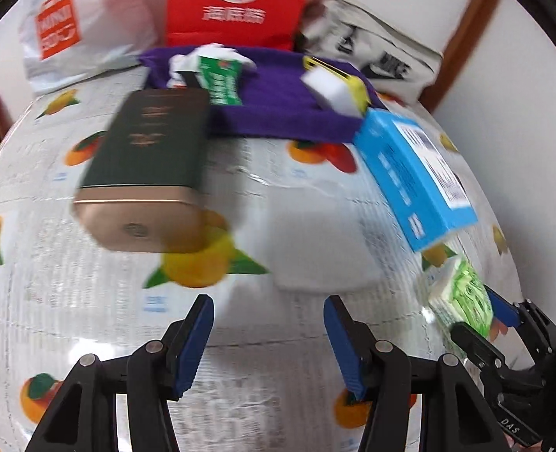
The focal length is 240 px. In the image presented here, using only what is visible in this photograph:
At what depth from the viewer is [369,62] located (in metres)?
0.362

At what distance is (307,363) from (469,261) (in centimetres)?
25.8

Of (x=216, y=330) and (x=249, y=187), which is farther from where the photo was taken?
(x=249, y=187)

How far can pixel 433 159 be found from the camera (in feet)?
0.705

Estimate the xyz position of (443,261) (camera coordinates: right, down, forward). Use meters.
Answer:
(0.188, 0.038, 0.223)

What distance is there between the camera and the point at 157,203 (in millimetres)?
110

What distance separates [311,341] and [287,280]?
4.7 cm

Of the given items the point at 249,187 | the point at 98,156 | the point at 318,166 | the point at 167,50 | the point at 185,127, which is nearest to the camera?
the point at 98,156

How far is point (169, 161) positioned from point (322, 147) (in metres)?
0.183

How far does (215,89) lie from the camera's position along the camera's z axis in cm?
23.6

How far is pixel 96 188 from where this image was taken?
102 millimetres

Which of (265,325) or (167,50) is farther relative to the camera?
(167,50)

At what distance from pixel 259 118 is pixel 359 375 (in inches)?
8.61

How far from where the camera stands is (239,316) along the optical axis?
14.8 centimetres

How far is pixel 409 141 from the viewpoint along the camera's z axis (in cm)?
21.6

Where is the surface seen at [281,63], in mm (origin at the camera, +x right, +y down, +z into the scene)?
(9, -277, 340)

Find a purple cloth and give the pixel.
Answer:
(284, 104)

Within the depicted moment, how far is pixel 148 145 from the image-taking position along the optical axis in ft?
0.404
